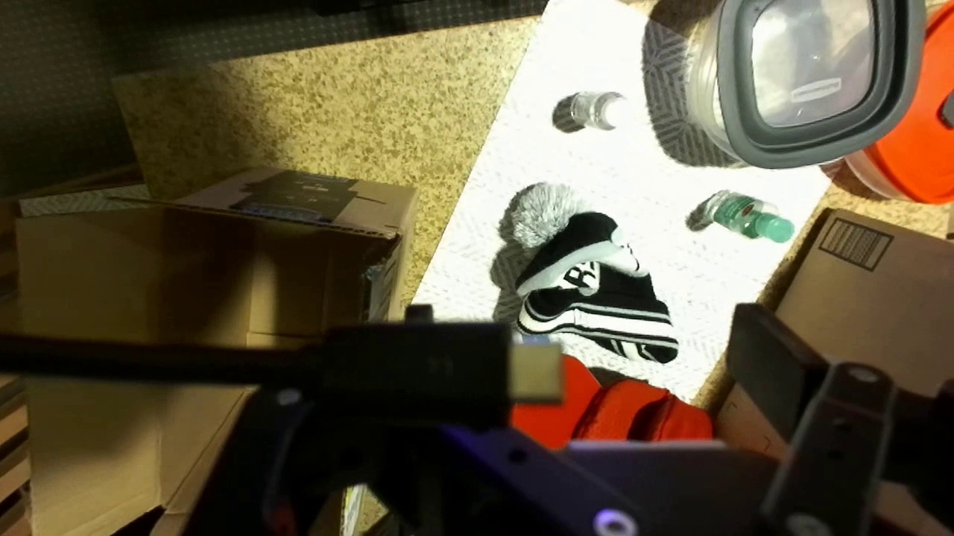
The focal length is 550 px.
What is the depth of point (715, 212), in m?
0.578
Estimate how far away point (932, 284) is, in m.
0.472
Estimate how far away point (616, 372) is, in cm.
64.0
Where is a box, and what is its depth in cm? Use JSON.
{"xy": [256, 263], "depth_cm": 56.3}
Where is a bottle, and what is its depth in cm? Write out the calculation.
Pixel: (736, 211)
Endpoints: (743, 235), (756, 199)
Span in the image = √((756 - 743)² + (235 - 199)²) = 38 px
Physical span ≈ 3.6 cm
Depth = focal length × physical span / span in the image = 550 × 3.6 / 38 = 52.1 cm
